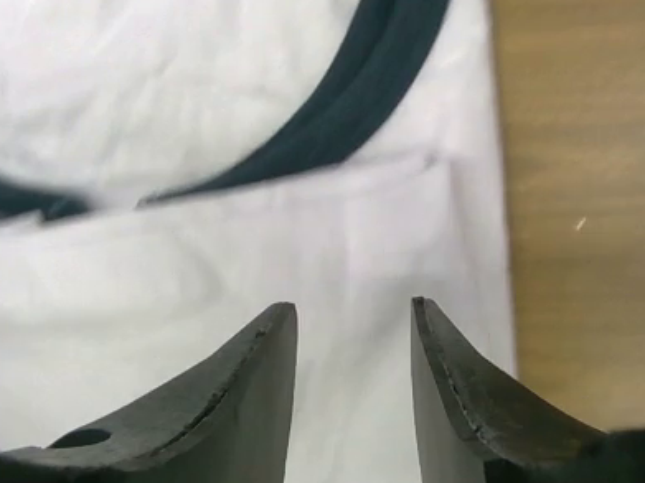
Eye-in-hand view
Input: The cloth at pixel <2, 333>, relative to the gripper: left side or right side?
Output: left
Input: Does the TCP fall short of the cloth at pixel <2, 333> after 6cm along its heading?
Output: no
